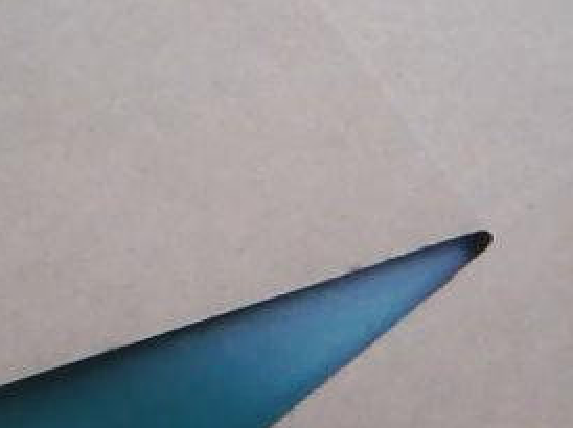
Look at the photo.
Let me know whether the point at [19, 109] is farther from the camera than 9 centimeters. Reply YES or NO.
YES

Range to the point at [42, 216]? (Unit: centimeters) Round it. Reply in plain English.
In camera coordinates, the point at [42, 216] has a depth of 18 centimeters.

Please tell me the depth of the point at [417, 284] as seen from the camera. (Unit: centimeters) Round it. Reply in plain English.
The point at [417, 284] has a depth from the camera of 19 centimeters.

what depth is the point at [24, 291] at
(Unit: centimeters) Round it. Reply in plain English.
The camera sees the point at [24, 291] at a depth of 18 centimeters.

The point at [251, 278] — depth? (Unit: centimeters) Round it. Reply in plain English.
The distance between the lens and the point at [251, 278] is 18 centimeters.

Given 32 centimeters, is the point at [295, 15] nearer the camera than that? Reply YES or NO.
YES

